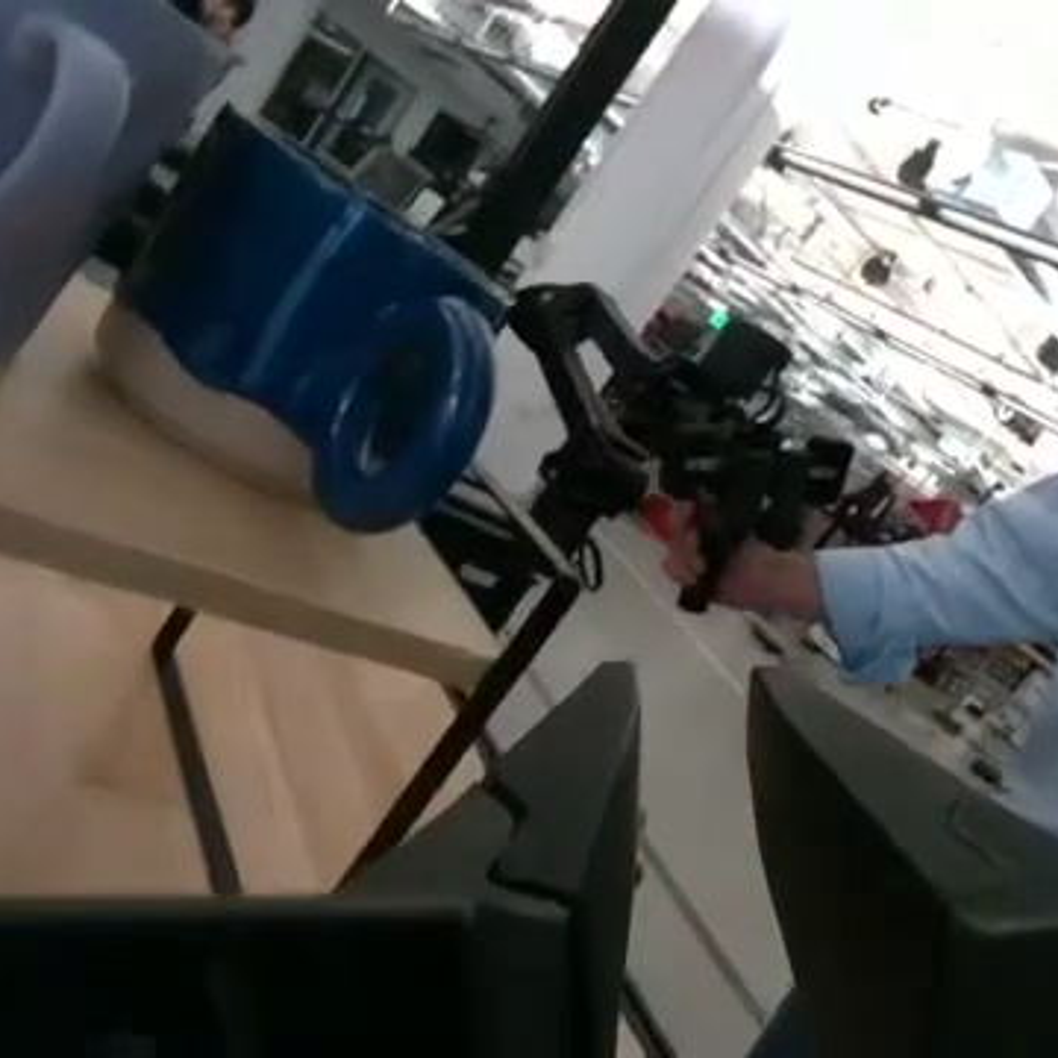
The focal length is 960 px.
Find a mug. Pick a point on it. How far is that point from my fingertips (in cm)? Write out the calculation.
Where the fingertips would meet: pixel (699, 706), depth: about 11.0 cm
Mug: pixel (298, 327), depth: about 27.0 cm
Forward = object depth - fingertip depth = 27.0 - 11.0 = 16.0 cm
Right of the fingertips: about -9.9 cm
Down from the fingertips: about -7.9 cm
Distance = sqrt(forward^2 + right^2 + down^2) = sqrt(16.0^2 + (-9.9)^2 + (-7.9)^2) = 20.4 cm
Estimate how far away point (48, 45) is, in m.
0.202
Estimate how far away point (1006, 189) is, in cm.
346.1
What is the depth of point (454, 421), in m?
0.249
